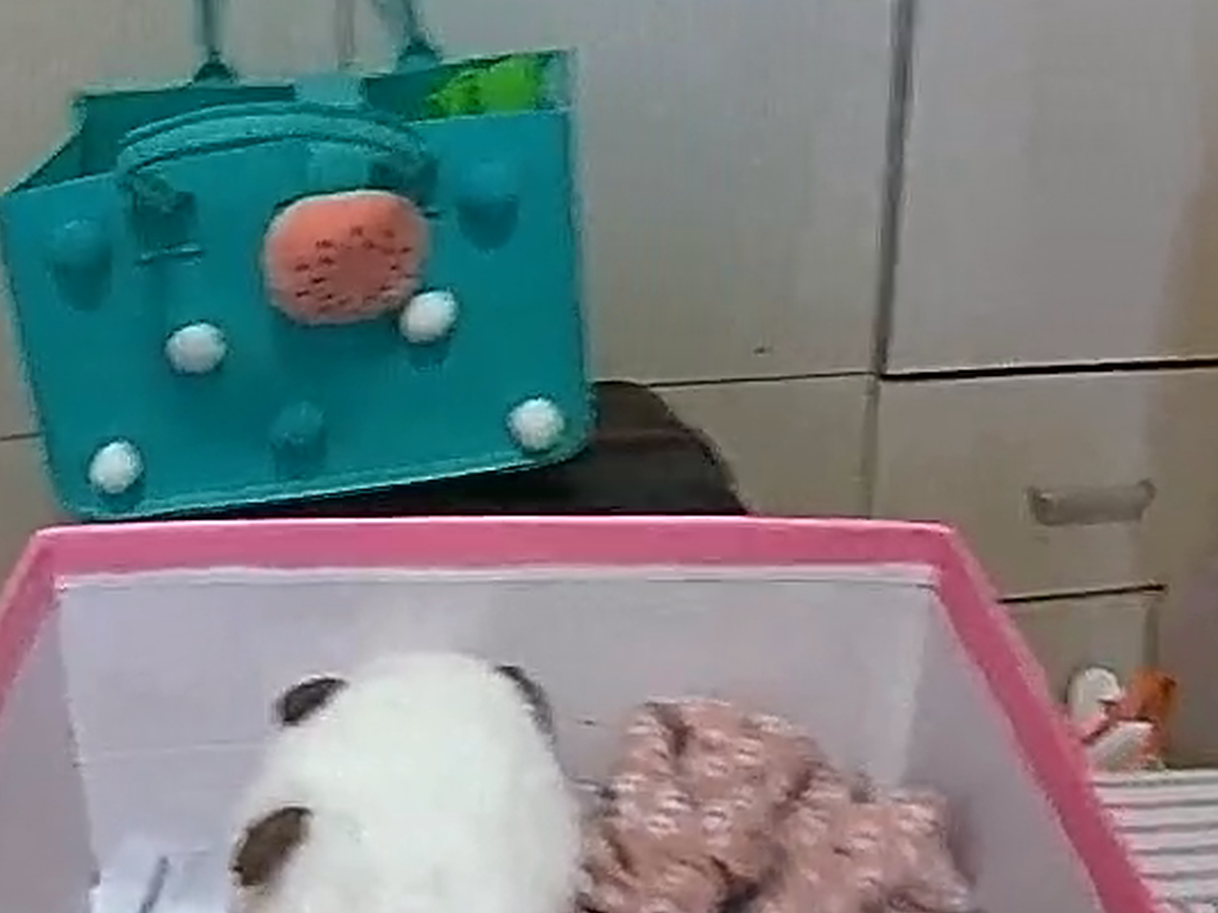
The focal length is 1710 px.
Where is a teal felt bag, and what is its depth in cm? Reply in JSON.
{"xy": [304, 286], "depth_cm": 79.8}
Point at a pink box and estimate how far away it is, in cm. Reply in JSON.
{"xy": [486, 542], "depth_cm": 36.3}
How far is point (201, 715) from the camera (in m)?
0.37
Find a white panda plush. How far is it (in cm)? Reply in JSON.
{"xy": [418, 834], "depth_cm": 32.1}
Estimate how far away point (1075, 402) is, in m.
1.22
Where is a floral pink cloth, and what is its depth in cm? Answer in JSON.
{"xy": [783, 879], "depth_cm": 35.7}
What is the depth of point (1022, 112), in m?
1.09
